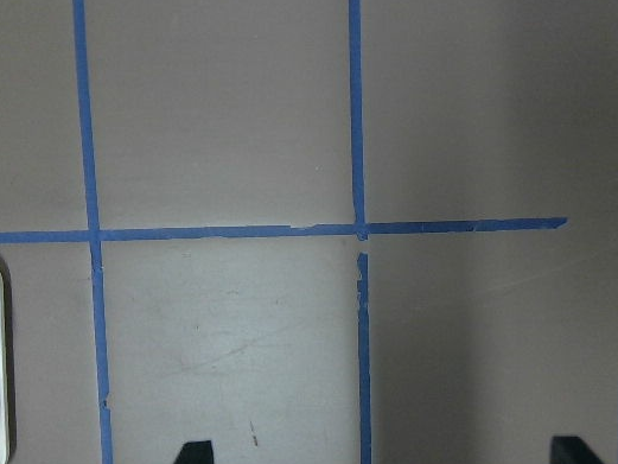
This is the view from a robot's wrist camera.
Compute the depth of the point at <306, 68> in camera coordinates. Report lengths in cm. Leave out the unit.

48.9

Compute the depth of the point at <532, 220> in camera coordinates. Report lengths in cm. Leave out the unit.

48.6

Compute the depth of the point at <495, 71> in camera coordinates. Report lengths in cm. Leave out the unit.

48.1

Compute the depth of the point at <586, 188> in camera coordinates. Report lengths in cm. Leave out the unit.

48.2

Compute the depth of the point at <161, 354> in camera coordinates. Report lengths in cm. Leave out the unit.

50.8

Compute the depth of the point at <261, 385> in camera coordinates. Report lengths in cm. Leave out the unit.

50.6

